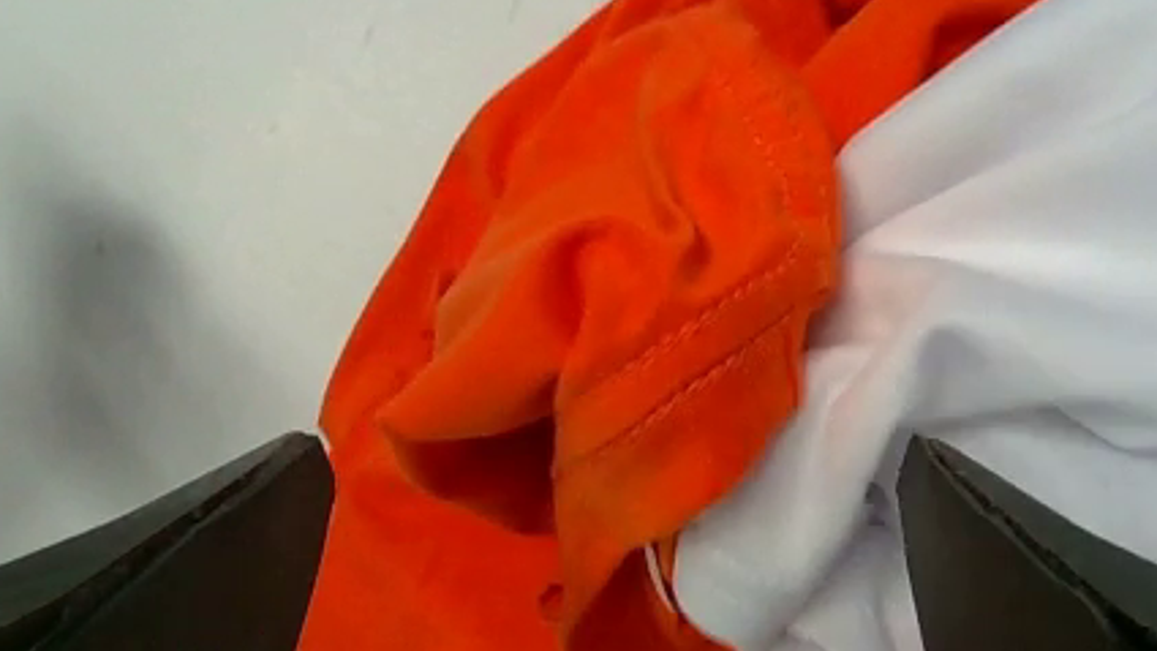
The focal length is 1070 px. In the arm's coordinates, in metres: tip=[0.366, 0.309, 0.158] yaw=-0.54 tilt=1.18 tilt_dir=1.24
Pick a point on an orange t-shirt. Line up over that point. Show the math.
Orange t-shirt: at (567, 369)
Spot straight below the gripper: (720, 491)
Gap right in the image ≈ -0.021 m
Gap up in the image ≈ 0.020 m
Image right, in the arm's axes = (cos(yaw), sin(yaw)) = (cos(-0.54), sin(-0.54)) = (0.858, -0.514)
Image up, in the arm's axes = (-sin(yaw), cos(yaw)) = (0.514, 0.858)
Move = gap right · image right + gap up · image up = -0.021 · (0.858, -0.514) + 0.020 · (0.514, 0.858) = (-0.008, 0.028) m
Goal = tip + move = (0.366, 0.309) + (-0.008, 0.028) = (0.358, 0.337) m
Length of the move = √((-0.008)² + 0.028²) = 0.029 m
Already lined up (within 0.02 m)? 0.029 ≥ 0.02, so no
